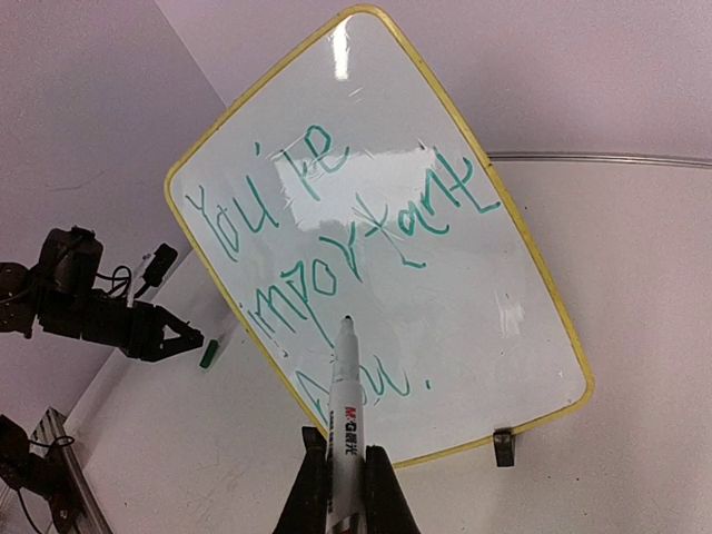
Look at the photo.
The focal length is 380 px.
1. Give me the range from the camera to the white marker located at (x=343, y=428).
0.099 m
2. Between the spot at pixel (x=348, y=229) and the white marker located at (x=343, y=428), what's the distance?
0.152 m
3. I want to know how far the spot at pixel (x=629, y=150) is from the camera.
0.419 m
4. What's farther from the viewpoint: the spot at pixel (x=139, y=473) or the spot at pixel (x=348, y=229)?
the spot at pixel (x=139, y=473)
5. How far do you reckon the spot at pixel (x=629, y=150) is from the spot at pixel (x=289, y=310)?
0.499 m
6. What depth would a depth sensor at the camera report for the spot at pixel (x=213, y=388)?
0.460 m
